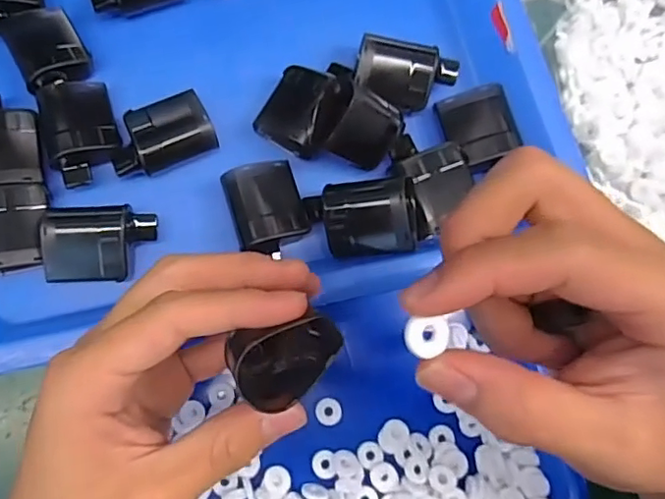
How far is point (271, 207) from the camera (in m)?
0.28
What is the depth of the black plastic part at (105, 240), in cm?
28.9
